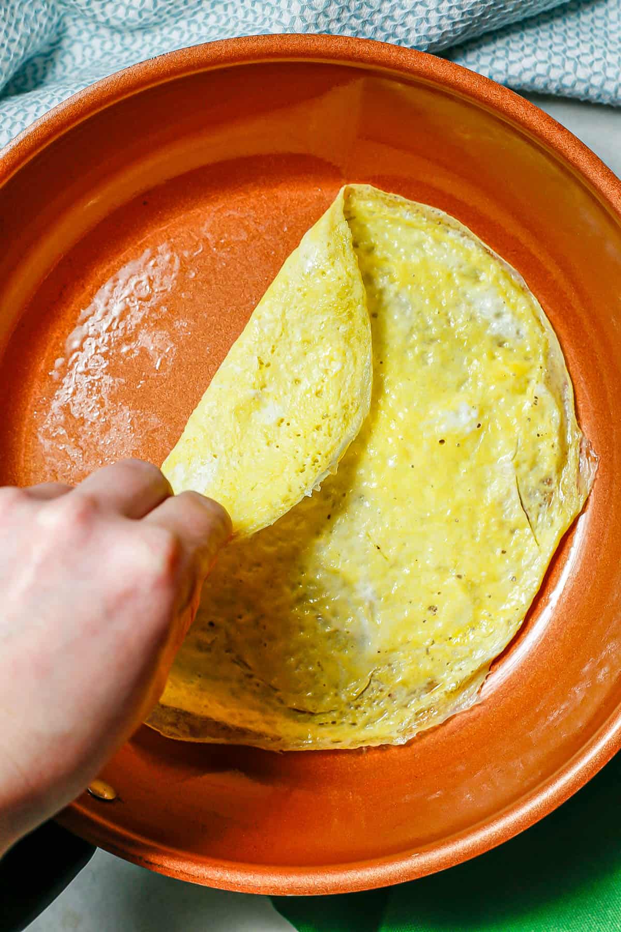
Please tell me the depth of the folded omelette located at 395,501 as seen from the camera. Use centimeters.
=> 34.2 centimeters, roughly.
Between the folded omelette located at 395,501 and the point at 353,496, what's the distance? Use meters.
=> Approximately 0.013 meters.
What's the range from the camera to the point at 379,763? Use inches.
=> I'd say 14.3 inches.
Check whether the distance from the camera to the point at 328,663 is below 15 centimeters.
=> no
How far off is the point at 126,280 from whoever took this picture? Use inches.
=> 14.9 inches from the camera.
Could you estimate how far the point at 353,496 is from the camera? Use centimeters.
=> Depth: 34.3 centimeters.
